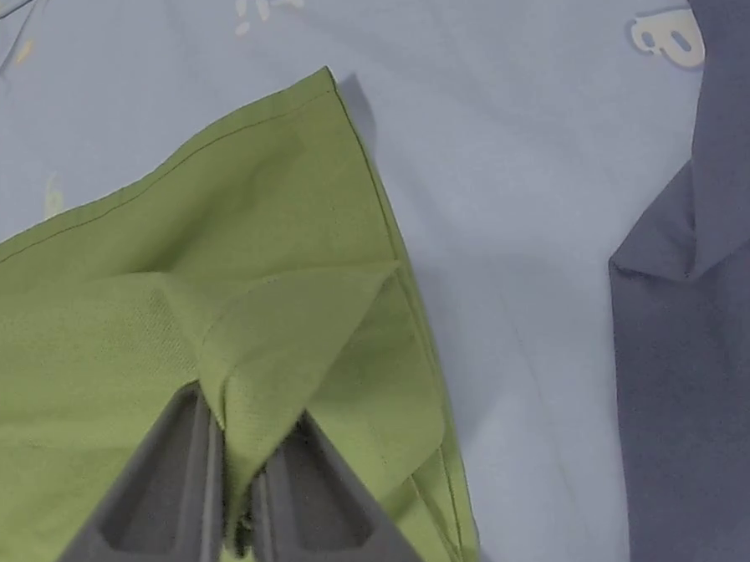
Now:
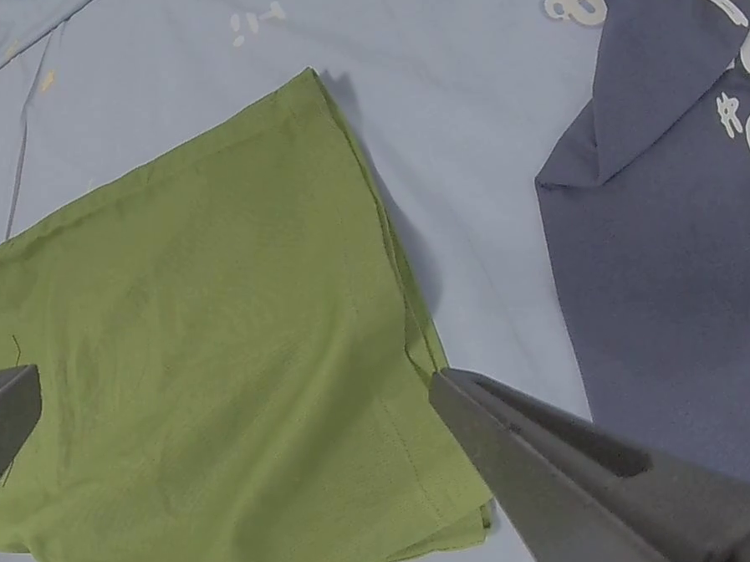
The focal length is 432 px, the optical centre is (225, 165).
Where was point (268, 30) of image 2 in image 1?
[281, 18]
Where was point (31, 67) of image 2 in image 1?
[10, 34]
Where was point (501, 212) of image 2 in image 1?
[562, 299]
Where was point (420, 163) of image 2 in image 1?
[464, 217]
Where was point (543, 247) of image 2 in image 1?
[610, 350]
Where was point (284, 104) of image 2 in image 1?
[293, 116]
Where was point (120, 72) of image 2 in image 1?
[102, 50]
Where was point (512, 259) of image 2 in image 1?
[570, 363]
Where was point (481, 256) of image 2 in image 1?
[530, 354]
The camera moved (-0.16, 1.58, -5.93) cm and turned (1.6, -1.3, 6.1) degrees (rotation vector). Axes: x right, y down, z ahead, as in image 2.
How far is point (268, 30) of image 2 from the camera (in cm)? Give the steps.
Same point in image 1: (281, 18)
Lens distortion: small
Corrected for the turn = (281, 18) rotated by (-1.6, 1.3, -6.1) degrees = (275, 25)
Shift in x = 275 - 268 = 7 px, too small to triangulate
Depth by eye ~ 31.8 cm
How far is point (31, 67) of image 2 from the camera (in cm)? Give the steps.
Same point in image 1: (10, 34)
Lens distortion: too large to triangulate
Depth by eye ~ 56.5 cm
